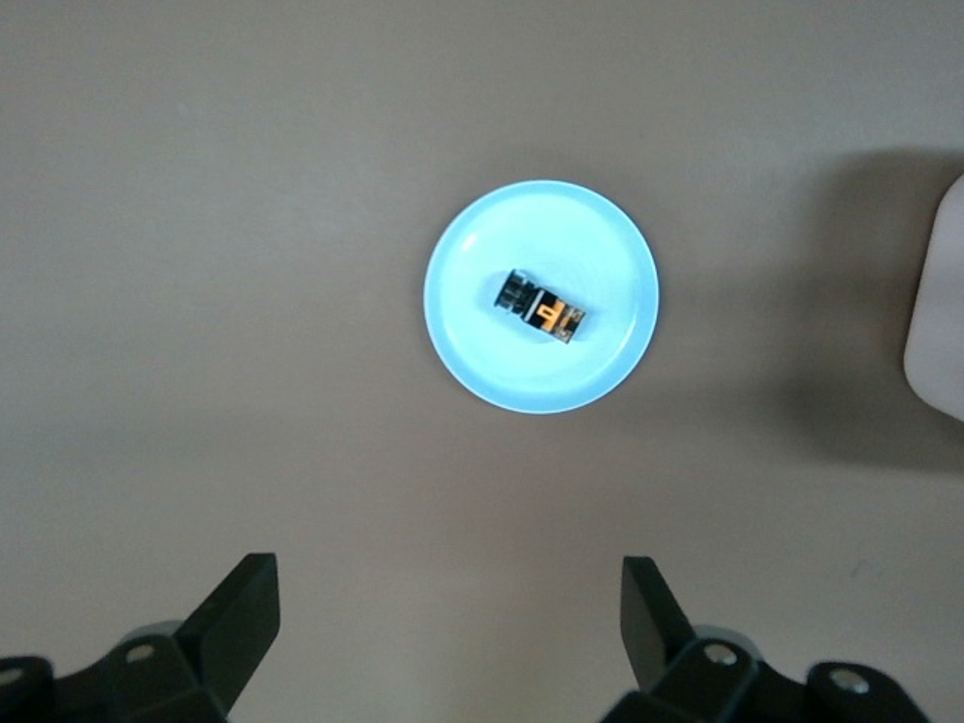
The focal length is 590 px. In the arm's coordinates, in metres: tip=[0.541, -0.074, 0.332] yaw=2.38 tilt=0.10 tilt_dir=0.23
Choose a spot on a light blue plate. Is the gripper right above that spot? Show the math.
Light blue plate: at (558, 232)
Going straight down, the gripper lands at: (496, 374)
Gap right in the picture ~ 0.052 m
Gap up in the picture ~ 0.114 m
Picture right, in the arm's axes = (cos(yaw), sin(yaw)) = (cos(2.38), sin(2.38)) = (-0.724, 0.690)
Picture up, in the arm's axes = (-sin(yaw), cos(yaw)) = (-0.690, -0.724)
Move = gap right * picture right + gap up * picture up = 0.052 * (-0.724, 0.690) + 0.114 * (-0.690, -0.724) = (-0.116, -0.047) m
Goal = tip + move = (0.541, -0.074) + (-0.116, -0.047) = (0.425, -0.121) m
Length of the move = sqrt((-0.116)**2 + (-0.047)**2) = 0.125 m
Lined up (within 0.02 m)? 0.125 >= 0.02, so no
